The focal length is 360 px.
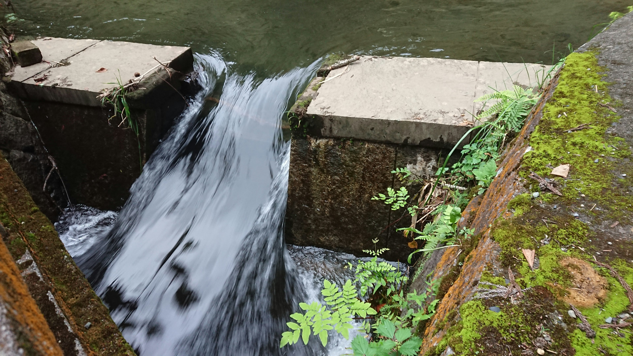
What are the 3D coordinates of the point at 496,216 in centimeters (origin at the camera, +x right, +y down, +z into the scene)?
(75, 16, 149)

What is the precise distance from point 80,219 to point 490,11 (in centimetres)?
681

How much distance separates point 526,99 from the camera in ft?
8.18

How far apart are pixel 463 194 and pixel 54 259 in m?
2.46

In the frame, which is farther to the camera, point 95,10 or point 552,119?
point 95,10

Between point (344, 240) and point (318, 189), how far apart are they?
560 millimetres

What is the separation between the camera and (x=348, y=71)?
346cm

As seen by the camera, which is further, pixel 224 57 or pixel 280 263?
pixel 224 57

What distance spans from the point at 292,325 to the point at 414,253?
5.44 ft

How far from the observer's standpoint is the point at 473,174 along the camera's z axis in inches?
101

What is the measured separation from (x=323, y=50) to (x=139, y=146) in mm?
2975

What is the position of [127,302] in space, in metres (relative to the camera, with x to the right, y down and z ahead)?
(-1.72, 1.13, 3.25)

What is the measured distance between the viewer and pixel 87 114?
388cm

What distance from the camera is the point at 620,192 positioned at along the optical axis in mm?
1369

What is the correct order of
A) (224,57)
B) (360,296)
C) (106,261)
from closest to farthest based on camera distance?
(360,296) → (106,261) → (224,57)

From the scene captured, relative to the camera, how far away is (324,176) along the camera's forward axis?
3158 millimetres

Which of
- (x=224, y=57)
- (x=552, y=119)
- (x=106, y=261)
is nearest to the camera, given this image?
(x=552, y=119)

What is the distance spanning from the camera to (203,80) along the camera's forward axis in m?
5.04

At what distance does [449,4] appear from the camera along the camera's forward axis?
6.36m

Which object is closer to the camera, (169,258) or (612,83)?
(612,83)

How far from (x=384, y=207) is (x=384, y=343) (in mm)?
1555

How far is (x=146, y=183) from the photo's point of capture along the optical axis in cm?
414

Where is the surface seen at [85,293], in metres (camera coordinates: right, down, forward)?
(-1.07, 0.54, 1.66)
